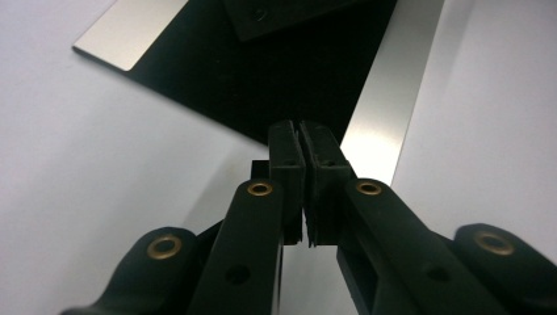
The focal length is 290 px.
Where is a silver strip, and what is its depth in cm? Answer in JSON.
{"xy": [376, 133], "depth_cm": 14.7}
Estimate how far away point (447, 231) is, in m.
0.134
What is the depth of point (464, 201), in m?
0.142
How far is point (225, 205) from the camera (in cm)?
12.1
